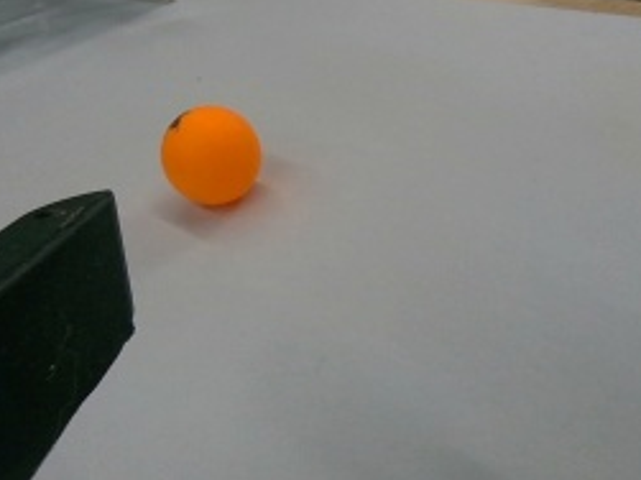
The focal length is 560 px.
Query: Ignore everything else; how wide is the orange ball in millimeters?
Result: roughly 37 mm
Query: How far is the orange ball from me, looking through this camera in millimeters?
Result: About 213 mm from the camera.
